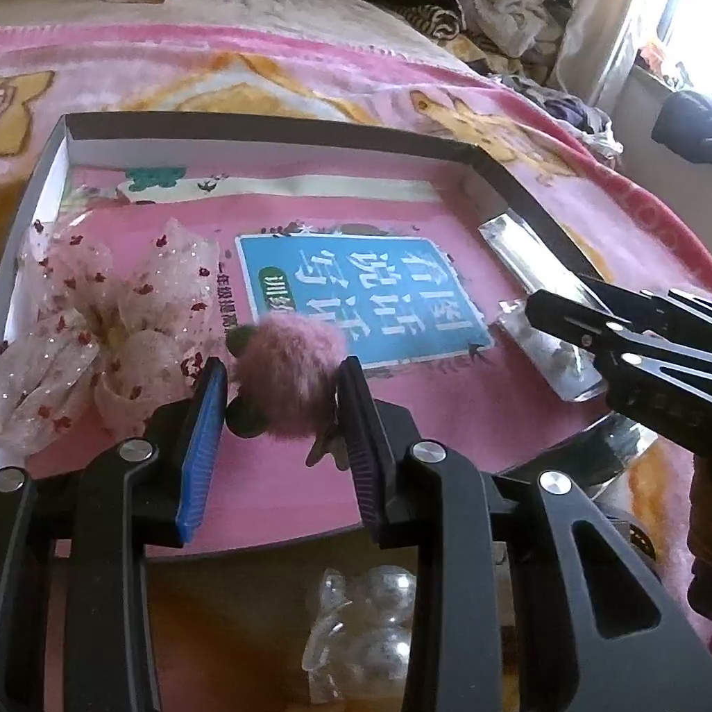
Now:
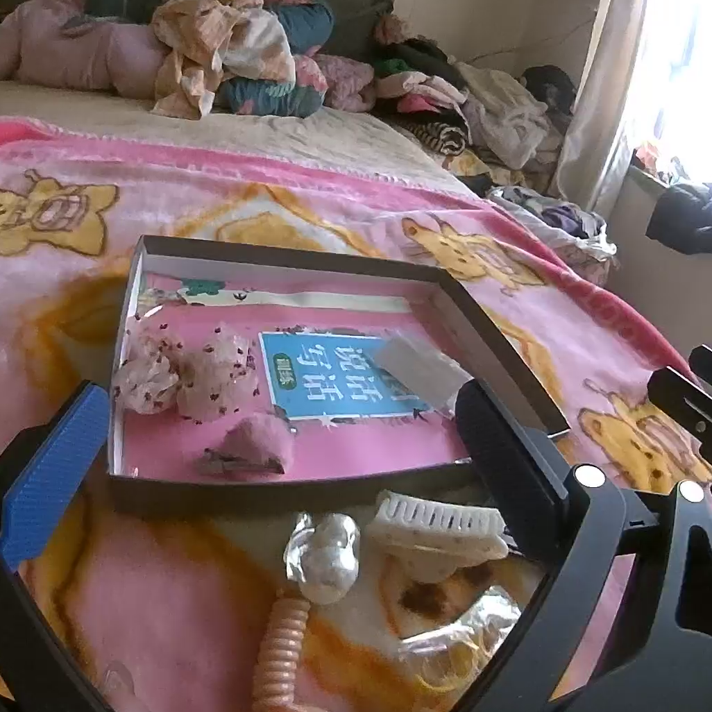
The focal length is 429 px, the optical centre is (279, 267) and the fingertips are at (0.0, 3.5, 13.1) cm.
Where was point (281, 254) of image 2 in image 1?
[262, 124]
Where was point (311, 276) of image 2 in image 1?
[304, 154]
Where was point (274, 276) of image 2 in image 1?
[253, 156]
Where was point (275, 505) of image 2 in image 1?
[277, 553]
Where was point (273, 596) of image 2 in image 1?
[284, 696]
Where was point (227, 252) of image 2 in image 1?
[188, 127]
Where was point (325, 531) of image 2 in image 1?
[369, 601]
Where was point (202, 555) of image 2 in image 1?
[165, 633]
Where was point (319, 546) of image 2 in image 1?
[362, 630]
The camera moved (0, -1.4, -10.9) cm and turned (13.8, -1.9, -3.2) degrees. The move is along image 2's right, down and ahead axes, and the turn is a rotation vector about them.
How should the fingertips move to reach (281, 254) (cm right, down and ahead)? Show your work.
Match in image 1: (262, 124)
Lens distortion: too large to triangulate
Depth by eye: about 38.3 cm
Right of the camera = (x - centre x) * depth / focal length = (281 - 279) * 38.3 / 429 = 0.2 cm
Down from the camera = (y - centre y) * depth / focal length = (254 - 267) * 38.3 / 429 = -1.2 cm
Offset = (right, down, depth) - fingertips = (0.2, -1.2, 38.3) - (0.0, 3.5, 13.1) = (0.2, -4.7, 25.2) cm
Would the fingertips close on that exact spot? no
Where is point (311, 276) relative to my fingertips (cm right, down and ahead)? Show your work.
Match in image 1: (304, 154)
Lens distortion: too large to triangulate
Depth by eye: about 39.4 cm
Right of the camera = (x - centre x) * depth / focal length = (311 - 279) * 39.4 / 429 = 2.9 cm
Down from the camera = (y - centre y) * depth / focal length = (276 - 267) * 39.4 / 429 = 0.8 cm
Offset = (right, down, depth) - fingertips = (2.9, 0.8, 39.4) - (0.0, 3.5, 13.1) = (2.9, -2.7, 26.3) cm
Would the fingertips close on that exact spot? no
